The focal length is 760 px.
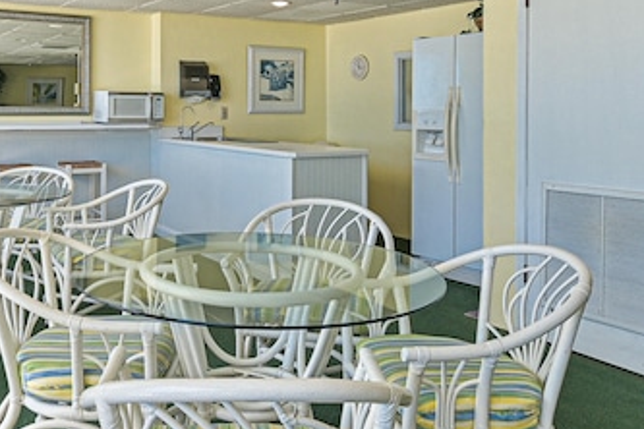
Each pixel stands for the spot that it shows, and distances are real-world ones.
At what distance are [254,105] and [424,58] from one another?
7.95 feet

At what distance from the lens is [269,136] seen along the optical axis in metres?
7.86

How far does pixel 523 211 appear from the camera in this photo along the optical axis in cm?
431

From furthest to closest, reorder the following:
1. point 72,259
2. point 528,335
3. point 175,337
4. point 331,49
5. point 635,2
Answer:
1. point 331,49
2. point 635,2
3. point 72,259
4. point 175,337
5. point 528,335

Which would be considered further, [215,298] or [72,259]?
[72,259]

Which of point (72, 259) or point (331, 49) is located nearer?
point (72, 259)

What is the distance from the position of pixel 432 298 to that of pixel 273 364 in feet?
4.47

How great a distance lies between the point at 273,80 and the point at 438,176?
2673 mm

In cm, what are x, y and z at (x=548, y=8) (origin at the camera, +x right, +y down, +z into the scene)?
(115, -106, 414)

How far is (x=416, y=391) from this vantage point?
1.77 meters

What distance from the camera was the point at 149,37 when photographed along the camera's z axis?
725 cm

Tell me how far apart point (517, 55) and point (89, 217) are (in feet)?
11.5

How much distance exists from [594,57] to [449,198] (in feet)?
6.57

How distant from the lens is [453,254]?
19.0 ft

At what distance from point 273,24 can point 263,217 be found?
4.97 metres

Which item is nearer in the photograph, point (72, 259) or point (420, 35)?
point (72, 259)

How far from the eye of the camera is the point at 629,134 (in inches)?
150

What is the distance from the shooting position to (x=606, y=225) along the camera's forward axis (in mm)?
3923

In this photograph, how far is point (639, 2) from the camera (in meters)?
3.74

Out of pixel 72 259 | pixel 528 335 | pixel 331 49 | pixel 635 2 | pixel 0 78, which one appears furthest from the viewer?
pixel 331 49

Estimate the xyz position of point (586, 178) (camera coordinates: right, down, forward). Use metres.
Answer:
(1.30, -0.18, 4.00)

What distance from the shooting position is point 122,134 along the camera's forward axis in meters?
7.11

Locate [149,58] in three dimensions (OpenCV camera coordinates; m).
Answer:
(-1.67, -1.50, 7.28)
